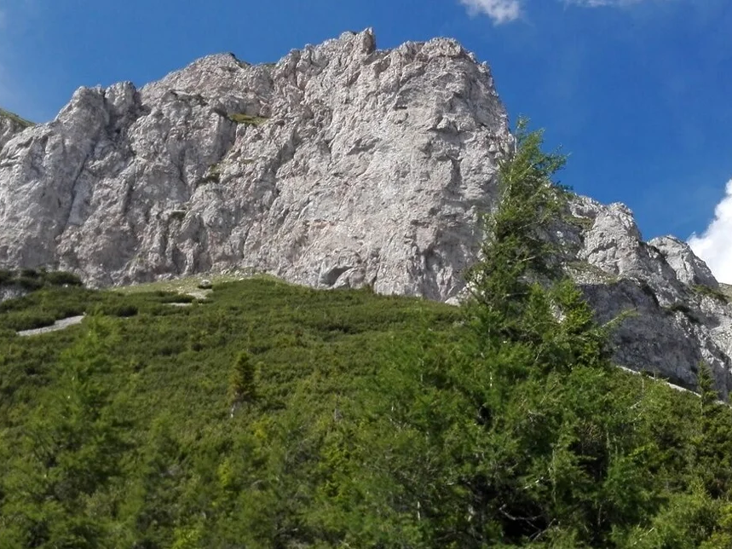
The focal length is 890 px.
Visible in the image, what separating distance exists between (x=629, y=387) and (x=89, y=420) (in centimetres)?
1260

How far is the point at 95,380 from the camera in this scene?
72.5 feet

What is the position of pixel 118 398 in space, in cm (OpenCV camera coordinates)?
(-607, 306, 2249)

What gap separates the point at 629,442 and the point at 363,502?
14.7 ft

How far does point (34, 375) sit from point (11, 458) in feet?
103

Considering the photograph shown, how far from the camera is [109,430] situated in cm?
2139

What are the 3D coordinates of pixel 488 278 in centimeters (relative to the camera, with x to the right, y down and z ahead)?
(225, 7, 1604)

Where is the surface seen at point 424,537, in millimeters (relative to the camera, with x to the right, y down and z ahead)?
(860, 3780, 12709)

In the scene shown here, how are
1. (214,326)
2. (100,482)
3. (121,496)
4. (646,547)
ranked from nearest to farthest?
(646,547), (100,482), (121,496), (214,326)

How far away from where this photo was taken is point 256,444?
33.3 meters

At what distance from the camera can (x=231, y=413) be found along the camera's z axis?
45.2 metres

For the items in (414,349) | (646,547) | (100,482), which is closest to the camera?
(646,547)

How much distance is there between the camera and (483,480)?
13.4 m

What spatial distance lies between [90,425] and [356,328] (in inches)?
1866

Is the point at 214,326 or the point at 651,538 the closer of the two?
the point at 651,538

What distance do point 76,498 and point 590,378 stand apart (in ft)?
43.4

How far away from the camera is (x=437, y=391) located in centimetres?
1362

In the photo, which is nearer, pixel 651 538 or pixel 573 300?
pixel 651 538

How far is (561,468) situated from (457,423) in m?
1.68

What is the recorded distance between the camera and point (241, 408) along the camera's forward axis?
45.6m

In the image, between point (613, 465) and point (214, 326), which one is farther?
point (214, 326)

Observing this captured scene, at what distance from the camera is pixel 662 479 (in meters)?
17.3

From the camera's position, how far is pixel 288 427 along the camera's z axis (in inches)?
1209
